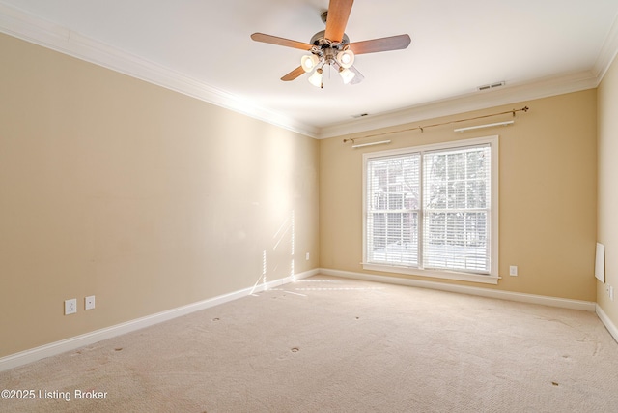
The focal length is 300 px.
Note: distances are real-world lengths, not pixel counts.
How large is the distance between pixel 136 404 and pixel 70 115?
7.83 ft

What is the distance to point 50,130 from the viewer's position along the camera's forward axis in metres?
2.53

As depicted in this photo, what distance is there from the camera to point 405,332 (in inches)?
117

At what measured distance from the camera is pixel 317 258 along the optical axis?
5770mm

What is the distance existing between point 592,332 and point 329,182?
3.99m

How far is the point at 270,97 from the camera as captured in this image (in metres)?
4.15

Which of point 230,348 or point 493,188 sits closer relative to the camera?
point 230,348

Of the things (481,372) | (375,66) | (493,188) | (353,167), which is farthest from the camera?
(353,167)

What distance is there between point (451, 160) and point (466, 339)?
2.54m

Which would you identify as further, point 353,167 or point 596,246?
point 353,167

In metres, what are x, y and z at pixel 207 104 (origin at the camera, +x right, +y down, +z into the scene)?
(-1.28, -1.27, 3.80)

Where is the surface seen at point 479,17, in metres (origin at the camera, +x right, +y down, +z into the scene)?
(1.39, -1.53, 2.47)

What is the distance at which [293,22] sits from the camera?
2.53 meters

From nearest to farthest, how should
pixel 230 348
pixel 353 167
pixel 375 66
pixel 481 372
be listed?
pixel 481 372, pixel 230 348, pixel 375 66, pixel 353 167

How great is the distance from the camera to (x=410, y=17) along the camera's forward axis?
2459mm

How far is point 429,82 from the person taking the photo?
3.73 m

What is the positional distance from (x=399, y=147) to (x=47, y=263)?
4.54 metres

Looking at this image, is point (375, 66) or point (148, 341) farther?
point (375, 66)

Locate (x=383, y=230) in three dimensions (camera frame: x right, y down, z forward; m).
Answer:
(1.25, 0.40, 5.08)

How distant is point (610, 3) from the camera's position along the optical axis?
2285 millimetres

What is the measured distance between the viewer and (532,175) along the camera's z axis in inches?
150

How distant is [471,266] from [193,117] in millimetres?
4159

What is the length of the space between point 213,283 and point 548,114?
4.66 metres
